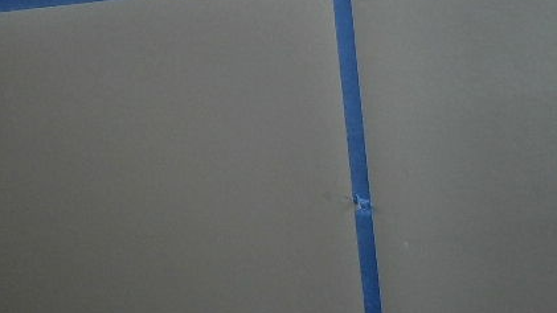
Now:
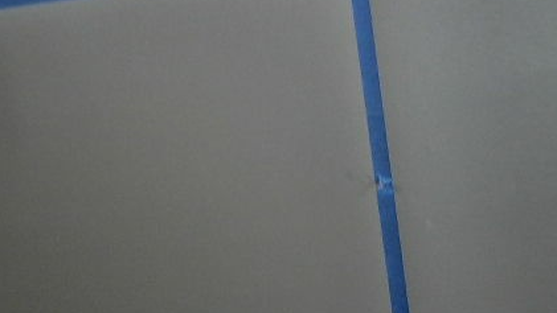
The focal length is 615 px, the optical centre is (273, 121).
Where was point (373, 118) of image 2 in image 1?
[353, 137]
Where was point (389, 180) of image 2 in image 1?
[367, 201]
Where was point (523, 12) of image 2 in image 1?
[506, 34]
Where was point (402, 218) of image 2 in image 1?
[380, 239]
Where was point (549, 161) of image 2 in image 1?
[527, 185]
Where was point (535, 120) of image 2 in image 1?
[514, 143]
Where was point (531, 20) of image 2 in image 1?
[513, 43]
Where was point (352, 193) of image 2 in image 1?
[330, 213]
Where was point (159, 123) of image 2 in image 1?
[133, 137]
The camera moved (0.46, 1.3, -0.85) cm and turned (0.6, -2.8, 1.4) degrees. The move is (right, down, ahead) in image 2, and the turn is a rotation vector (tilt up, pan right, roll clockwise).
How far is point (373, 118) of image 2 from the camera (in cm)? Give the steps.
Match in image 1: (353, 137)
Lens distortion: small
With the camera's turn undone = (353, 137) rotated by (-0.6, 2.8, -1.4) degrees = (384, 141)
Shift in y = 141 − 118 = 23 px
Pixels from centre = 141 − 121 = 20 px
Depth = (focal length × move down − pixels from centre × move ahead) / shift = (615 × 1.3 − 20 × (-0.85)) / 23 = (799.5 − (-17)) / 23 = 816.5 / 23 = 35.5 cm
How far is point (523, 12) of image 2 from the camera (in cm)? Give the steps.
Match in image 1: (506, 34)
Lens distortion: small
With the camera's turn undone = (506, 34) rotated by (-0.6, 2.8, -1.4) degrees = (538, 33)
Shift in y = 33 − 12 = 21 px
Pixels from centre = 33 − 121 = -88 px
Depth = (focal length × move down − pixels from centre × move ahead) / shift = (615 × 1.3 − (-88) × (-0.85)) / 21 = (799.5 − 74.8) / 21 = 724.7 / 21 = 34.5 cm
